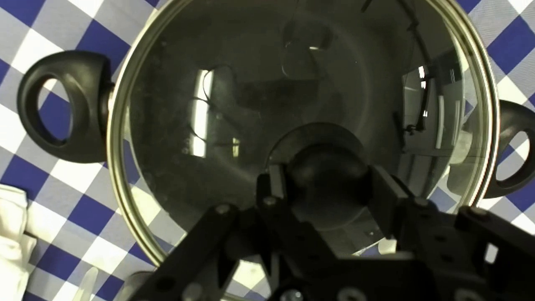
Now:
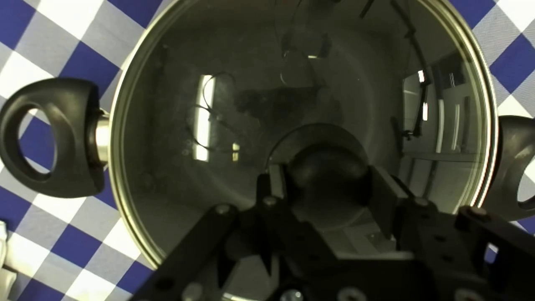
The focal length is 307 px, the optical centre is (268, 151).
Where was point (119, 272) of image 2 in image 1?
[130, 240]
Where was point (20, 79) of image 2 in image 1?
[37, 53]
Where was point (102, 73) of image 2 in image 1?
[114, 49]
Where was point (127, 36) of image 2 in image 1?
[138, 15]
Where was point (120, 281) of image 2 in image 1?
[131, 248]
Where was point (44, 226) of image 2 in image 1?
[61, 196]
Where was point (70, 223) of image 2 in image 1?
[85, 193]
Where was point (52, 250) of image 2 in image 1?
[69, 218]
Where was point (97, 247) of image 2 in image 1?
[110, 216]
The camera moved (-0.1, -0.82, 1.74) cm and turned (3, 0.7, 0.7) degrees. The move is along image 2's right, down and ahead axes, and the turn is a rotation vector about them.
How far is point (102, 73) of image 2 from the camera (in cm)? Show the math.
In image 1: (114, 49)
Lens distortion: small
Corrected for the turn = (114, 49) rotated by (-3, -0.7, -0.7) degrees = (111, 68)
Shift in x = 111 - 102 = 9 px, too small to triangulate
Depth ≈ 28.4 cm
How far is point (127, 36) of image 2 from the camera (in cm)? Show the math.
In image 1: (138, 15)
Lens distortion: small
Corrected for the turn = (138, 15) rotated by (-3, -0.7, -0.7) degrees = (135, 35)
Shift in x = 135 - 127 = 8 px, too small to triangulate
Depth ≈ 27.6 cm
